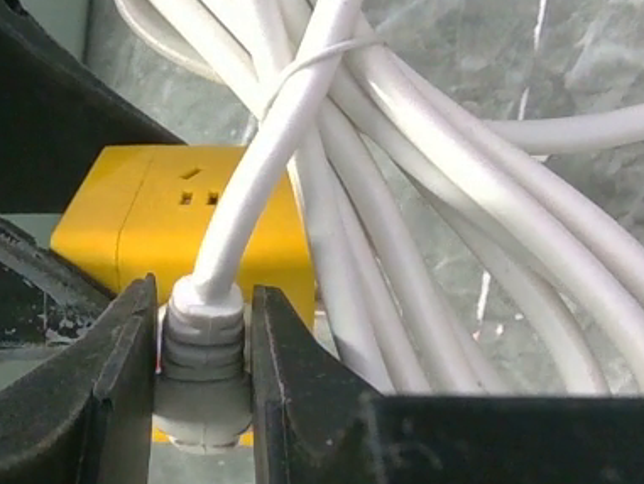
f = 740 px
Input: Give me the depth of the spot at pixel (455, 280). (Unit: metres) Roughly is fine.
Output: ~0.27 meters
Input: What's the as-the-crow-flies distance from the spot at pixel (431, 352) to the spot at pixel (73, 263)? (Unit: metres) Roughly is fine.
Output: ~0.08 meters
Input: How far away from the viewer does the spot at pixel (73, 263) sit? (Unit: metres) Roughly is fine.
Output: ~0.15 meters
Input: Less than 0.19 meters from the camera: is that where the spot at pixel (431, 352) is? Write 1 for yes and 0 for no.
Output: 1
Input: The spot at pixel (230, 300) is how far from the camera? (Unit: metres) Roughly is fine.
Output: ~0.13 meters
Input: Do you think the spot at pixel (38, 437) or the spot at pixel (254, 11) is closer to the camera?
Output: The spot at pixel (38, 437)
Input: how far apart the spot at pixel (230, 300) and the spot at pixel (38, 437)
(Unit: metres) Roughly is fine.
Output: ~0.06 meters
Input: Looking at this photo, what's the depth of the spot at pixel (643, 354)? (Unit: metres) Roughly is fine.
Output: ~0.13 meters
